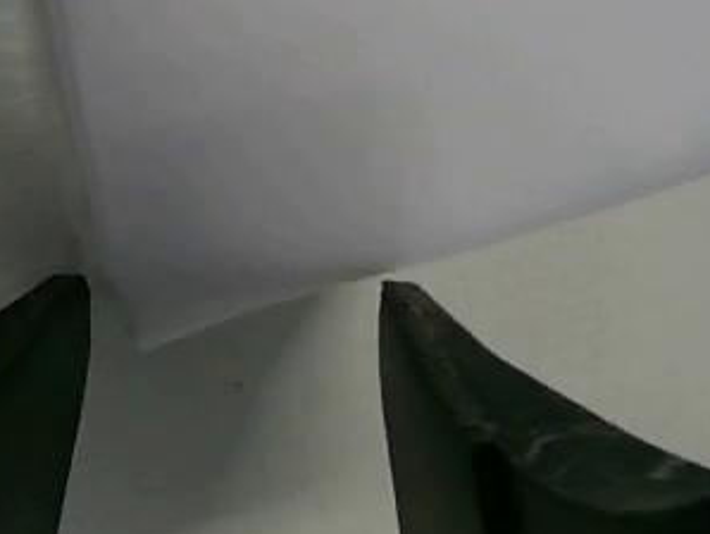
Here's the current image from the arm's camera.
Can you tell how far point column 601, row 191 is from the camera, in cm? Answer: 19.5
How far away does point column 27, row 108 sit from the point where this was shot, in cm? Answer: 13.1
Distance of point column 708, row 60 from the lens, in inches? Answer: 7.6
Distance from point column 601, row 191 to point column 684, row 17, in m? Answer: 0.037
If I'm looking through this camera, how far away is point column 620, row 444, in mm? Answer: 88
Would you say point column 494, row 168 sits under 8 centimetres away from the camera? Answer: No
